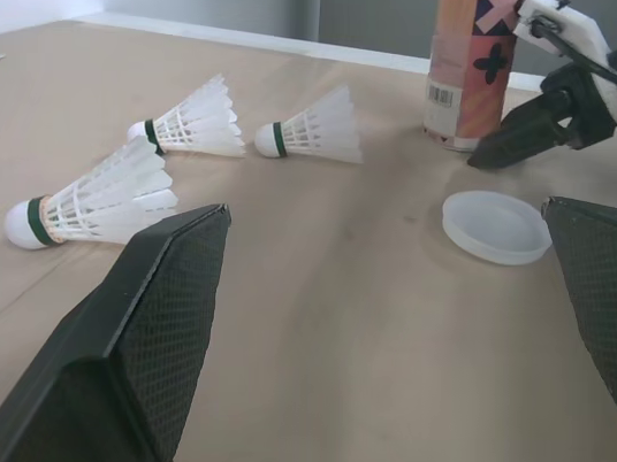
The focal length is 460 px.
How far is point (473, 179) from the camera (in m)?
0.357
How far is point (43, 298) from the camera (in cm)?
21.7
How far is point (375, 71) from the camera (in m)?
0.582
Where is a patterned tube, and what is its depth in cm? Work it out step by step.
Position in the image: (478, 46)
Edges: (432, 45), (512, 56)
Apparent size = √((512 − 432)² + (56 − 45)²) = 81 px
True size ≈ 6.4 cm
Distance from the camera = focal length × true size ÷ apparent size = 460 × 6.4 ÷ 81 = 36.3 cm
